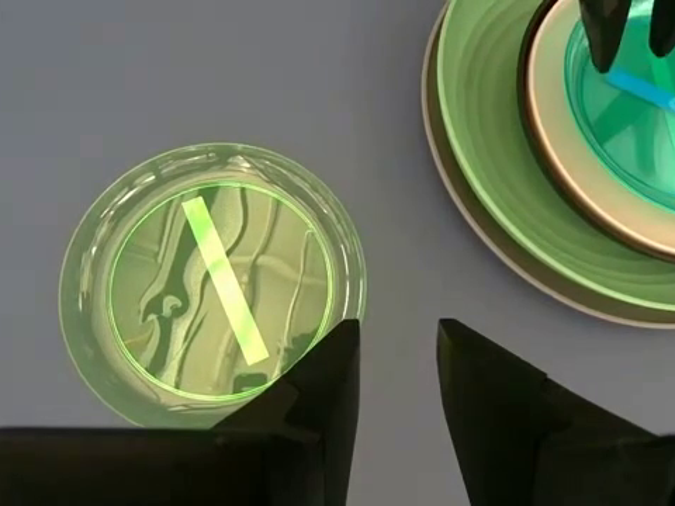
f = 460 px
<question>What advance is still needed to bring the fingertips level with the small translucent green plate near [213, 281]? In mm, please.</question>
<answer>It's 130 mm.</answer>
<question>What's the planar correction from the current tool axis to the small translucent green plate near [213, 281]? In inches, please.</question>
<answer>Move 3.4 in to the left and 1.6 in down.</answer>
